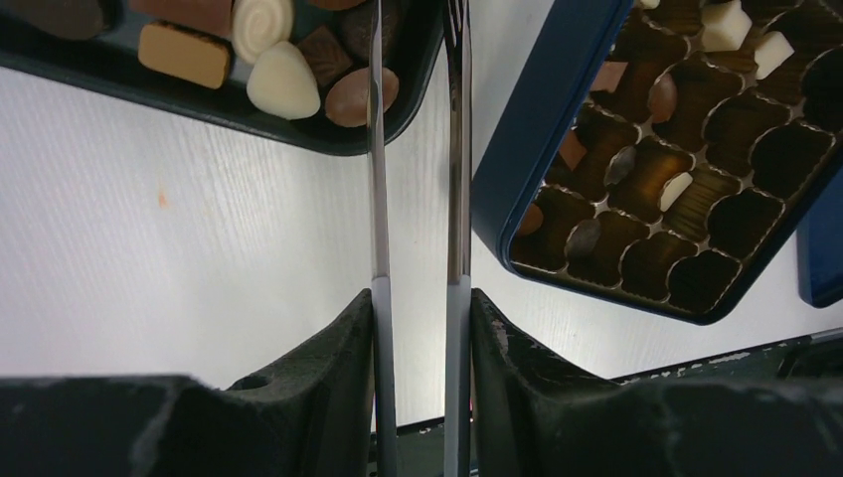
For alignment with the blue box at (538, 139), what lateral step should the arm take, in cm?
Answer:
5.4 right
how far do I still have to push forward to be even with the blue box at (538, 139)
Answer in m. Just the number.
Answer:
0.083
